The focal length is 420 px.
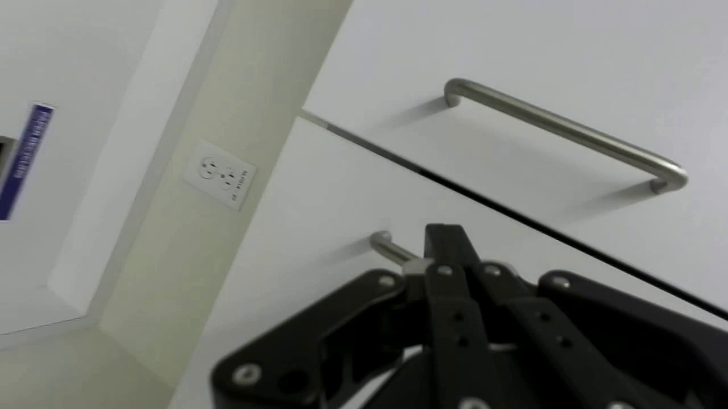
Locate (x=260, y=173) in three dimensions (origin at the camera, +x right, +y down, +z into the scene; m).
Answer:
(-0.162, -0.049, 0.628)

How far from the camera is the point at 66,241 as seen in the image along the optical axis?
2.255 feet

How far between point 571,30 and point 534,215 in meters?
0.09

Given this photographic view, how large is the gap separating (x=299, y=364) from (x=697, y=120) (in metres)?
0.19

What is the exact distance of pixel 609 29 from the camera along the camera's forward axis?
0.608ft

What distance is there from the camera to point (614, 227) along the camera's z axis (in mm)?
188

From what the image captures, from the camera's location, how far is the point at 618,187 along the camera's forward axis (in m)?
0.19

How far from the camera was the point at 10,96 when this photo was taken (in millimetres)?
534

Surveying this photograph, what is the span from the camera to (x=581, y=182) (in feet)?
0.63

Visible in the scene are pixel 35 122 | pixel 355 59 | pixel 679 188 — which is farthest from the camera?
pixel 35 122

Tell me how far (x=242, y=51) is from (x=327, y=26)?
142 millimetres

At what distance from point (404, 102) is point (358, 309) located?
0.14 metres

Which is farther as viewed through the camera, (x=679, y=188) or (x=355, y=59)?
(x=355, y=59)

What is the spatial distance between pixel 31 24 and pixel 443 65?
1.880 feet

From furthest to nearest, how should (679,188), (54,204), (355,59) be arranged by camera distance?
1. (54,204)
2. (355,59)
3. (679,188)

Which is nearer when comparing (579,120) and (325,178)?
(579,120)

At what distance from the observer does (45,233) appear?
65.2cm

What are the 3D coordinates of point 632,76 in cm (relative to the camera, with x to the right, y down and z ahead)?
(11.6, -5.7, 18.3)

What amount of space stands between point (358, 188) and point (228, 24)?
548 millimetres

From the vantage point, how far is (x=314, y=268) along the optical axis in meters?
0.23

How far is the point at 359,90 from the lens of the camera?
223mm

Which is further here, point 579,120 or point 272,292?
point 272,292

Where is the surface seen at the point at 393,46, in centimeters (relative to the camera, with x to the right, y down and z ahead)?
(1.3, -8.3, 21.7)
